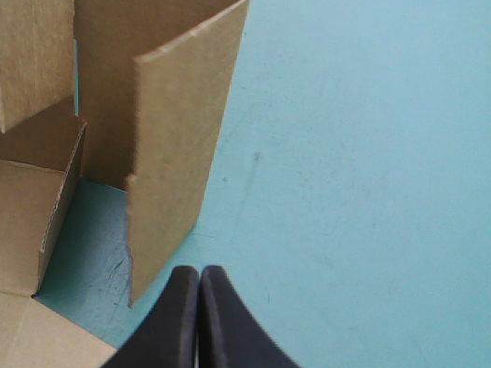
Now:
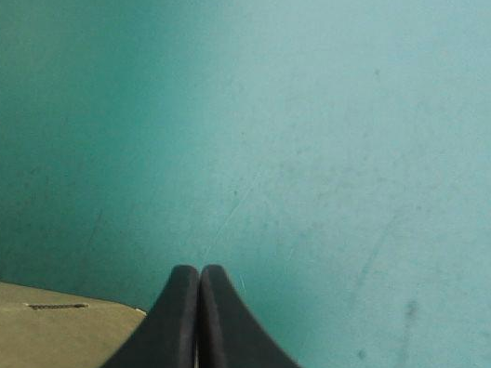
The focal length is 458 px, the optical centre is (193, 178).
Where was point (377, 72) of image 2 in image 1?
[244, 35]
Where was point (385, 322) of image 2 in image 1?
[241, 162]
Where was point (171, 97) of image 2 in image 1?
hidden
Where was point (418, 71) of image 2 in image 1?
[267, 39]
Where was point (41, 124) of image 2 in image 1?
hidden
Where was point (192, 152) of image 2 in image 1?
hidden
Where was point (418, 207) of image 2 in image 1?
[264, 105]
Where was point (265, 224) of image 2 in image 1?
hidden
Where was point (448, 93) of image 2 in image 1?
[283, 52]
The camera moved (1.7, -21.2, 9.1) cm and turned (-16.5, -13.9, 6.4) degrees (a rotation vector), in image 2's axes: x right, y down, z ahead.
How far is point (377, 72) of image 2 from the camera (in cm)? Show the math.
Same point in image 1: (244, 35)
Lens distortion: small
With the camera's turn undone = (244, 35) rotated by (16.5, 13.9, -6.4) degrees = (351, -158)
Disparity in y = -158 - 72 = -230 px
Pixels from centre = -158 - 178 = -336 px
Depth = (focal length · move down - pixels from centre · move ahead) / disparity = (458 · (-21.2) - (-336) · 9.1) / (-230) = (-9709.6 - (-3057.6)) / (-230) = -6652 / (-230) = 28.9 cm
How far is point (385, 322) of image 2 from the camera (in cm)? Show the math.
Same point in image 1: (241, 162)
Lens distortion: small
With the camera's turn undone = (241, 162) rotated by (16.5, 13.9, -6.4) degrees = (355, 6)
Disparity in y = 6 - 322 = -316 px
Pixels from centre = 6 - 178 = -172 px
Depth = (focal length · move down - pixels from centre · move ahead) / disparity = (458 · (-21.2) - (-172) · 9.1) / (-316) = (-9709.6 - (-1565.2)) / (-316) = -8144.4 / (-316) = 25.8 cm
